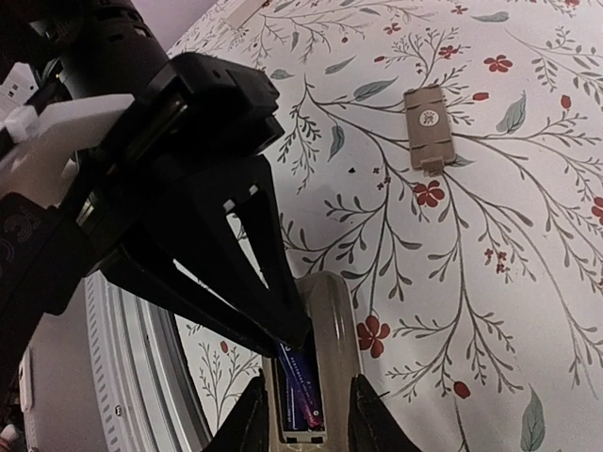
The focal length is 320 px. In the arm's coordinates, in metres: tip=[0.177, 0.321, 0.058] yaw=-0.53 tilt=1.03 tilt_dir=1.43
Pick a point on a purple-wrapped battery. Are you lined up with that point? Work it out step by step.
Purple-wrapped battery: pixel (298, 372)
Spot straight below the gripper: (367, 381)
Offset right in the image ≈ -0.021 m
Offset up in the image ≈ 0.006 m
Image right, in the arm's axes = (cos(yaw), sin(yaw)) = (cos(-0.53), sin(-0.53)) = (0.863, -0.506)
Image up, in the arm's axes = (-sin(yaw), cos(yaw)) = (0.506, 0.863)
Move = offset right × image right + offset up × image up = -0.021 × (0.863, -0.506) + 0.006 × (0.506, 0.863) = (-0.015, 0.016) m
Target = tip + move = (0.177, 0.321) + (-0.015, 0.016) = (0.162, 0.337) m
Length of the move = √((-0.015)² + 0.016²) = 0.022 m
Lined up (within 0.02 m)? 0.022 ≥ 0.02, so no
